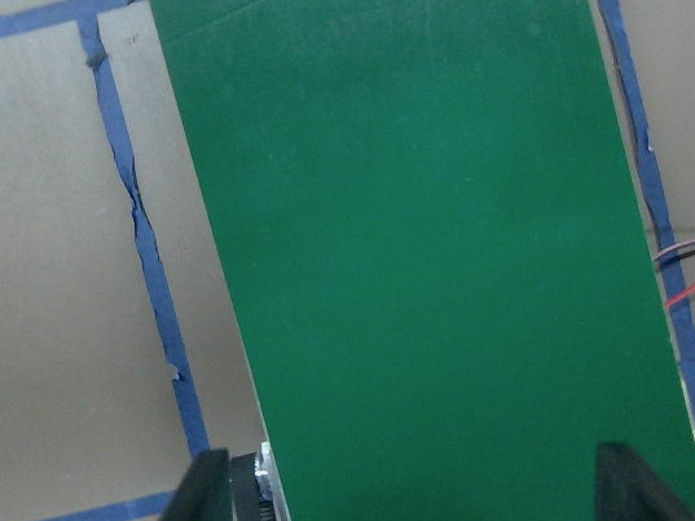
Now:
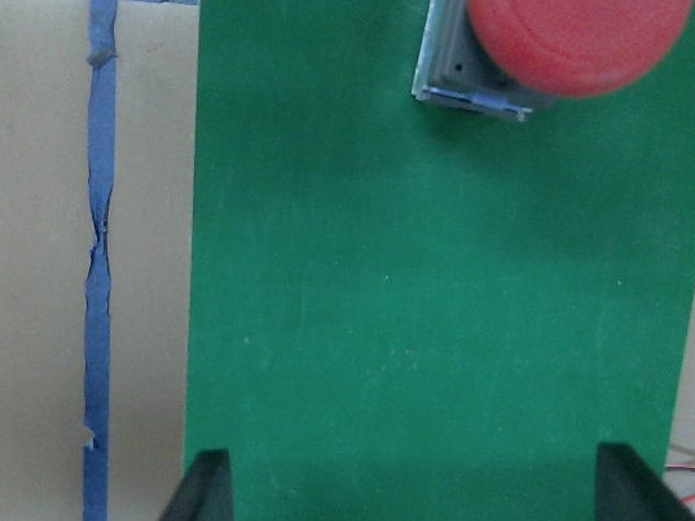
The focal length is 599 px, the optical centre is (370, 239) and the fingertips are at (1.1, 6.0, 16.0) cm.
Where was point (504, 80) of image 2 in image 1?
out of view
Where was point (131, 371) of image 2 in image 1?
[193, 305]
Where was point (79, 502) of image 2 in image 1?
[181, 433]
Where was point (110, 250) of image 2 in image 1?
[146, 207]
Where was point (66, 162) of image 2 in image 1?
[93, 148]
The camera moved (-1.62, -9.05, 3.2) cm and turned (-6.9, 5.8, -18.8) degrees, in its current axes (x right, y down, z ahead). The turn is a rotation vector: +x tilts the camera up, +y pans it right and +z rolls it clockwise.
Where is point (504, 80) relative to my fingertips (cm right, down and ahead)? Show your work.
In image 1: out of view, so can't triangulate
Depth ≈ 14.0 cm
Right of the camera = (x - centre x) × depth / focal length = (504 - 370) × 14.0 / 599 = 3.1 cm
Down from the camera = (y - centre y) × depth / focal length = (80 - 239) × 14.0 / 599 = -3.7 cm
From the fingertips = (right, down, depth) - fingertips = (3.1, -3.7, 14.0) - (1.1, 6.0, 16.0) = (2.0, -9.7, -2.0) cm
Between the fingers? no
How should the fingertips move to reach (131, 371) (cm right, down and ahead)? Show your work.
In image 1: (193, 305)
Lens distortion: small
Without the rotation = (193, 305) rotated by (6.9, -5.8, 18.8) degrees = (125, 162)
Parallax in y = 162 - 371 = -209 px
Pixels from centre = 162 - 239 = -77 px
Depth = (focal length × move down - pixels from centre × move ahead) / parallax = (599 × (-9.05) - (-77) × 3.2) / (-209) = (-5420.95 - (-246.4)) / (-209) = -5174.55 / (-209) = 24.8 cm
Right of the camera = (x - centre x) × depth / focal length = (131 - 370) × 24.8 / 599 = -9.9 cm
Down from the camera = (y - centre y) × depth / focal length = (371 - 239) × 24.8 / 599 = 5.5 cm
From the fingertips = (right, down, depth) - fingertips = (-9.9, 5.5, 24.8) - (1.1, 6.0, 16.0) = (-11.0, -0.5, 8.8) cm
Between the fingers? no
